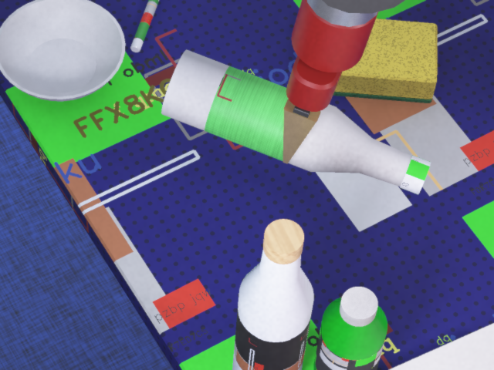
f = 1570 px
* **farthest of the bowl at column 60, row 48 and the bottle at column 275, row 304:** The bowl
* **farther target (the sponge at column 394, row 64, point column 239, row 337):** The sponge at column 394, row 64
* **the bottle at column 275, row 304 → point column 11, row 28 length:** 1.5 feet
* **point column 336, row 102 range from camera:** 5.0 feet
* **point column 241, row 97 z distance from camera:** 4.4 feet
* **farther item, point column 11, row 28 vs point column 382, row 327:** Point column 11, row 28
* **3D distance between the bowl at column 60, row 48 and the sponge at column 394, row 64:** 1.1 feet
